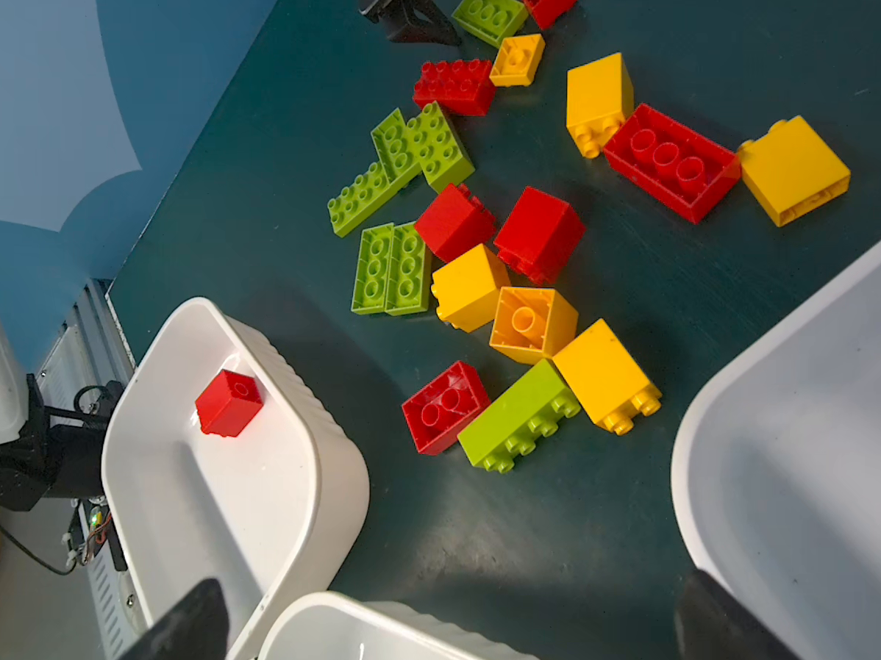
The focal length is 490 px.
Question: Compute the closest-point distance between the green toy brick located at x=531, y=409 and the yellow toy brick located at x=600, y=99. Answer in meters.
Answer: 0.125 m

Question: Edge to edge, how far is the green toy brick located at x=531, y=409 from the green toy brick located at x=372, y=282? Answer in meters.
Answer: 0.126 m

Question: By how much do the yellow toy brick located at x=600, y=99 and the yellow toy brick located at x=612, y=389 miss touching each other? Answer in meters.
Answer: 0.107 m

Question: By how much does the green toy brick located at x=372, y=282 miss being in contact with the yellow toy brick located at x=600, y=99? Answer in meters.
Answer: 0.148 m

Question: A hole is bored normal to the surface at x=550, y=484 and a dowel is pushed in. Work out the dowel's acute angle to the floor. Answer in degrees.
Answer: 90 deg

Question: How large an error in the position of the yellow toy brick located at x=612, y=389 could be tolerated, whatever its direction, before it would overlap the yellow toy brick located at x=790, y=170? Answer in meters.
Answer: 0.088 m

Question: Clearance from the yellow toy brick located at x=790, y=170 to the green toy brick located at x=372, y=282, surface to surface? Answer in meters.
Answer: 0.228 m

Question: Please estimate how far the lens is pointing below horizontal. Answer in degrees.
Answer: 52 deg

